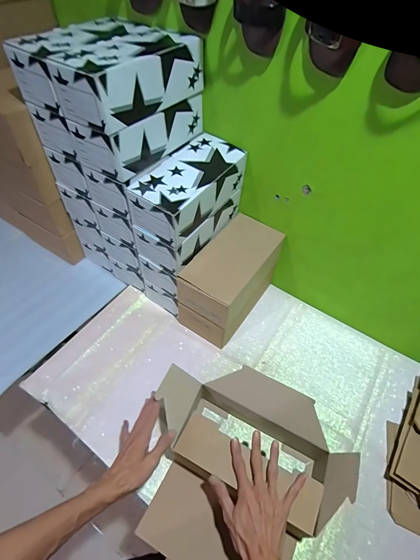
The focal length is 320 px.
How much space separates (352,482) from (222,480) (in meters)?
0.21

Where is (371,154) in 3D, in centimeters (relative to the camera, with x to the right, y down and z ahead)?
(29.8, -23.2, 58.1)

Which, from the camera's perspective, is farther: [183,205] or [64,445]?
[64,445]

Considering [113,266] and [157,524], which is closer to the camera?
[157,524]

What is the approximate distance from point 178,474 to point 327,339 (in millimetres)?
495

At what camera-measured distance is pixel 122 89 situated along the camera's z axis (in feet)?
1.69

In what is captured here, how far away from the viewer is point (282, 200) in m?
0.75

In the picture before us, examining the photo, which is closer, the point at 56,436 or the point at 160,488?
the point at 160,488

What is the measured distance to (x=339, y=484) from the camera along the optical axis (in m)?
0.53

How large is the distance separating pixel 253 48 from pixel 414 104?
0.29m

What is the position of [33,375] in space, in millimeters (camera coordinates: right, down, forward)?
(-424, 229, 760)

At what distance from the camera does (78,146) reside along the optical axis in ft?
2.04

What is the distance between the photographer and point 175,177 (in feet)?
2.12

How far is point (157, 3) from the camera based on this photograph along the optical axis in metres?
0.61

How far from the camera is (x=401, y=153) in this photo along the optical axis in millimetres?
548

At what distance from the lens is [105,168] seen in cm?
61.2

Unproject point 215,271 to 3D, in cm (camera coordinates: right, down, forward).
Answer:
(1.3, -1.8, 71.1)

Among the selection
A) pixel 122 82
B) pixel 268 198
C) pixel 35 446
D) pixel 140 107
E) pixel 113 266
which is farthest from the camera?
pixel 35 446

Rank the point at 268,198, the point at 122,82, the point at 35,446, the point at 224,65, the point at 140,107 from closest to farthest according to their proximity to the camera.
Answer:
the point at 122,82 → the point at 140,107 → the point at 224,65 → the point at 268,198 → the point at 35,446

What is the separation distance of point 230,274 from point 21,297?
628 mm

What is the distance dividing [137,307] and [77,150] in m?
0.43

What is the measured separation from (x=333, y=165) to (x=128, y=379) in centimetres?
66.3

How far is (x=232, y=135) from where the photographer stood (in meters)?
0.71
